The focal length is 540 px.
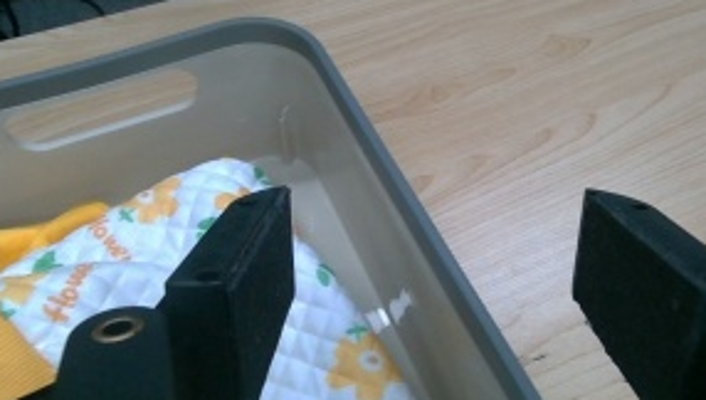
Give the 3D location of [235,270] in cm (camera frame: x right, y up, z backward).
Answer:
(-1.6, -1.0, -7.4)

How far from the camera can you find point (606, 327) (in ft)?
0.295

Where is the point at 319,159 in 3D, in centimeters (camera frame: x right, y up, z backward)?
(-1.7, 2.2, -28.9)

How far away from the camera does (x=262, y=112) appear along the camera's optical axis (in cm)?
28.4

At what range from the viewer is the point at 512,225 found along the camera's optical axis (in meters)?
0.282

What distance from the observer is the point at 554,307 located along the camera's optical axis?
0.253 metres

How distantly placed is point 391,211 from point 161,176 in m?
0.143

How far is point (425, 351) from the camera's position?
8.26 inches

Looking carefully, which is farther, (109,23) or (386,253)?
(109,23)

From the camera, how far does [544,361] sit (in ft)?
0.782

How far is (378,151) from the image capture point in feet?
0.651

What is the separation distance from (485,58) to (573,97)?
0.216 feet

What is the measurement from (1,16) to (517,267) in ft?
5.661

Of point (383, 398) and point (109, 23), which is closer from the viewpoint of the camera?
point (383, 398)

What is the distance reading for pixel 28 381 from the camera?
186mm

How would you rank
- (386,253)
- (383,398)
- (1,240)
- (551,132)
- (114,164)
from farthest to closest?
(551,132), (114,164), (1,240), (386,253), (383,398)

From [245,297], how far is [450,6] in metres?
0.371

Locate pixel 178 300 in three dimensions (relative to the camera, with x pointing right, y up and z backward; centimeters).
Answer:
(-2.3, -1.3, -7.2)

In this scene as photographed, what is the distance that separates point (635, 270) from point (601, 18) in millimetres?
367

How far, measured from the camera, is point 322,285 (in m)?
0.221

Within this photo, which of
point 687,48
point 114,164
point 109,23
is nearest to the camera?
point 114,164

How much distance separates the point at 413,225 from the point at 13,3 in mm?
1772

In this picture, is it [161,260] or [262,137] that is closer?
[161,260]
